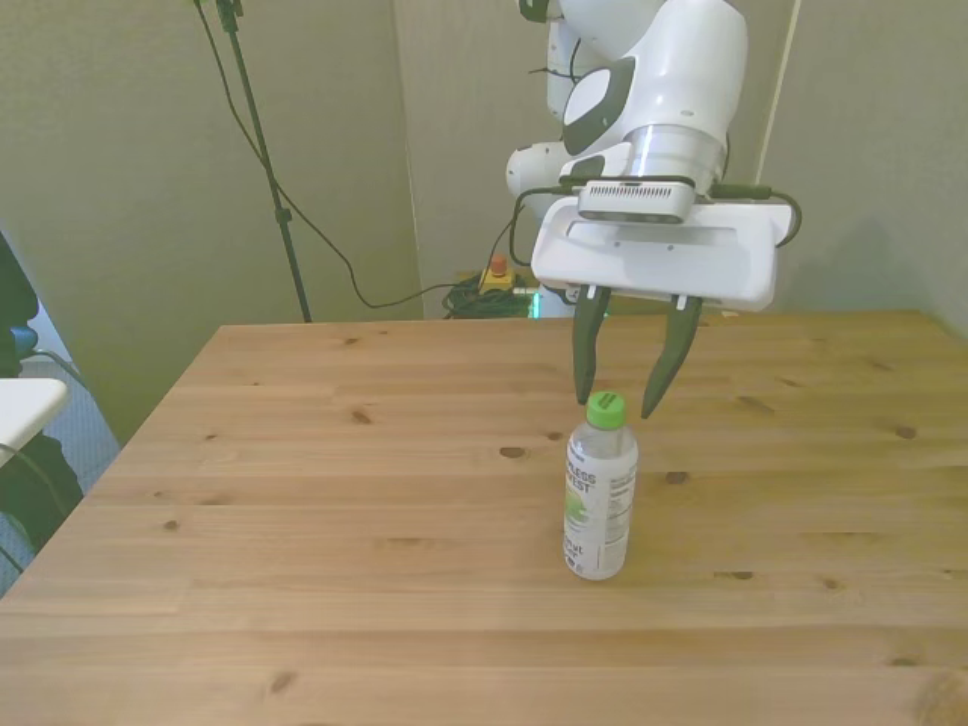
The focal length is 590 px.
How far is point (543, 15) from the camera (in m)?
0.831
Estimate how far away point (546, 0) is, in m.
0.804
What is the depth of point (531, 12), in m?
0.830
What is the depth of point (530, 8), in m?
0.822
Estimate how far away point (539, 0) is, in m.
0.805
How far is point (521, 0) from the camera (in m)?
0.823
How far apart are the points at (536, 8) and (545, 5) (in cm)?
1.4
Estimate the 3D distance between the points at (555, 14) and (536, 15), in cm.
2.8
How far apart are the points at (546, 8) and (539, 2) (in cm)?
1.4
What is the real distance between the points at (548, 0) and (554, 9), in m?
0.016
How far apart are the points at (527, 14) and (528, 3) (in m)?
0.022
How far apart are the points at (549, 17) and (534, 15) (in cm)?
2.2
